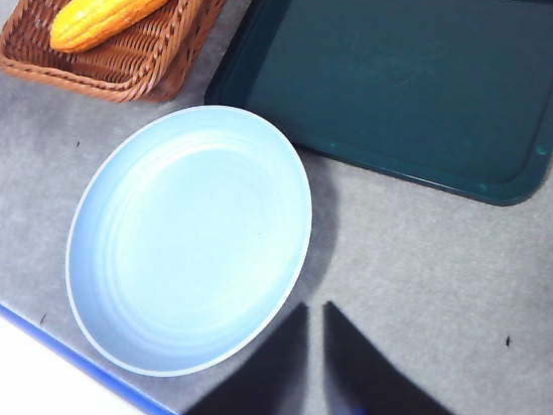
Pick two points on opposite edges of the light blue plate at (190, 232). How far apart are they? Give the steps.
Actual size ≈ 19.4 cm
Opposite edges: (89, 339), (287, 141)
Size in pixels = √((287 - 89)² + (339 - 141)²) = 280 px
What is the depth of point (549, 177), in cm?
28.1
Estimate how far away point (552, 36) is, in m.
0.308
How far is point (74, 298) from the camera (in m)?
0.331
